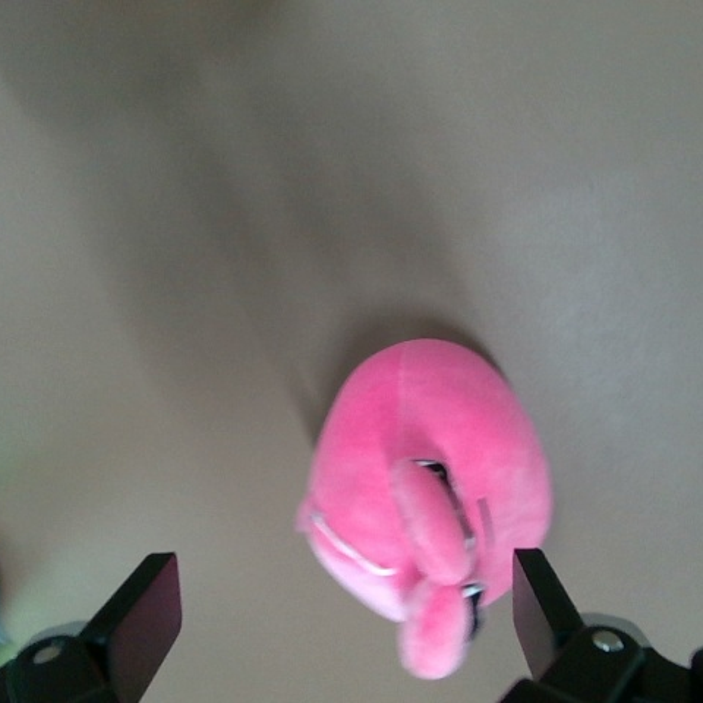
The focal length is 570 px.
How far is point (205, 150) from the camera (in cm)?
43.9
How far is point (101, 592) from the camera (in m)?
0.543
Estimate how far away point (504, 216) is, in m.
0.406
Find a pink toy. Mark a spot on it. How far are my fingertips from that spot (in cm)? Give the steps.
Where the fingertips would meet: pixel (347, 560), depth ≈ 16.4 cm
Pink toy: pixel (431, 476), depth ≈ 28.2 cm
Ahead = object depth - fingertip depth = 28.2 - 16.4 = 11.8 cm
Right of the fingertips ≈ 3.4 cm
Down from the fingertips ≈ 0.1 cm
Straight-line distance = √(ahead² + right² + down²) = √(11.8² + 3.4² + 0.1²) = 12.3 cm
